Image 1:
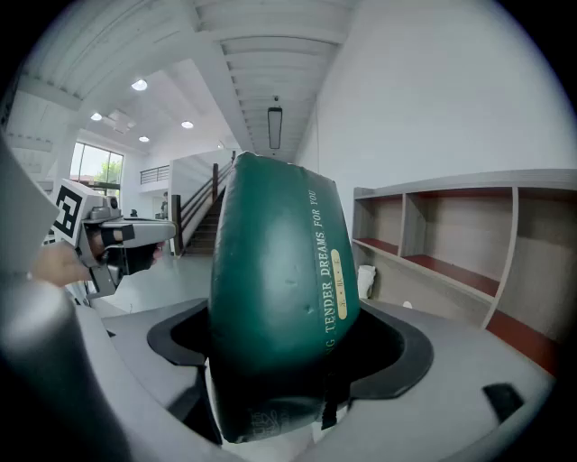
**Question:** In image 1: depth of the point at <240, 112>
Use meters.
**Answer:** Approx. 1.78 meters

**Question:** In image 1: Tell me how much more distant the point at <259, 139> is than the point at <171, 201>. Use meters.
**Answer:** Approx. 0.39 meters

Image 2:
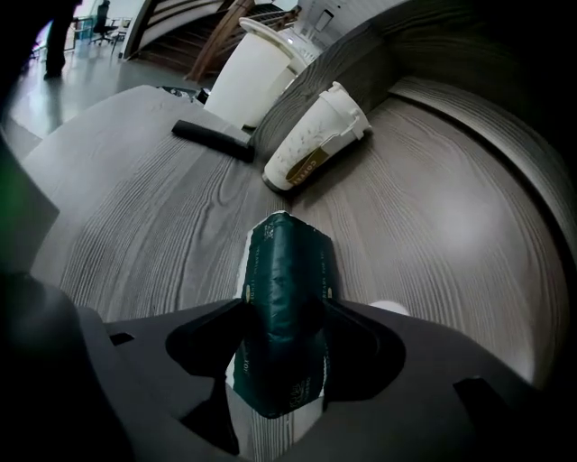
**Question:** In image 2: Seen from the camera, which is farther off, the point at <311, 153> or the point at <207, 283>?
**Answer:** The point at <311, 153>

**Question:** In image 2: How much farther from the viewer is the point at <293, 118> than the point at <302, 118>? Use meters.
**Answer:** Approx. 0.03 meters

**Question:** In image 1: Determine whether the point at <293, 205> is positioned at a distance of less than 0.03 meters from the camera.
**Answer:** No

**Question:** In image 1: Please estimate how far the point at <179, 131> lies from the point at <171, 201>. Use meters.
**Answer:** Approx. 2.68 meters

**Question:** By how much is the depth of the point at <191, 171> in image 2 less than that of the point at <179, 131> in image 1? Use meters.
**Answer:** 2.85 meters

